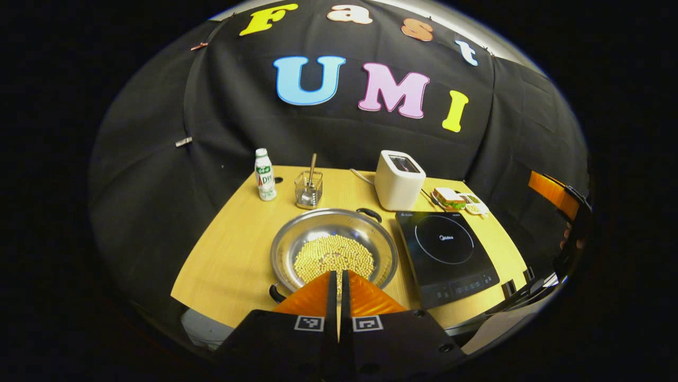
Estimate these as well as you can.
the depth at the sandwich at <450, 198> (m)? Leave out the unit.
0.57
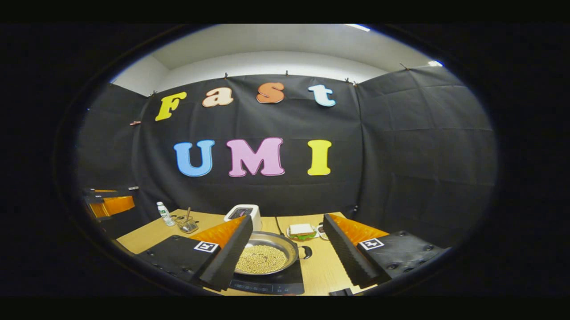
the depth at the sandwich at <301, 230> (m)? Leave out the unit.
0.57
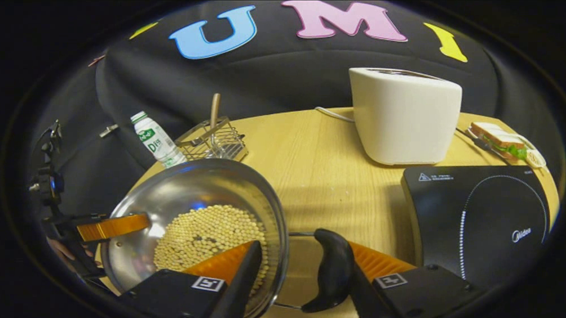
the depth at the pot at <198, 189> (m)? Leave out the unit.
0.22
